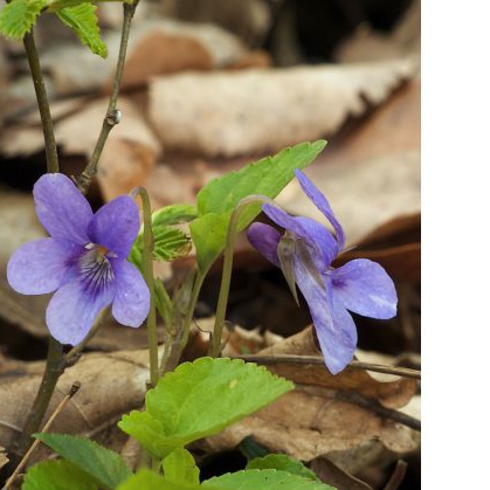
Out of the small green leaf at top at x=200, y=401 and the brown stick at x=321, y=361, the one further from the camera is the brown stick.
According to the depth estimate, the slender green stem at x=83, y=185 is eighteen centimetres from the camera.
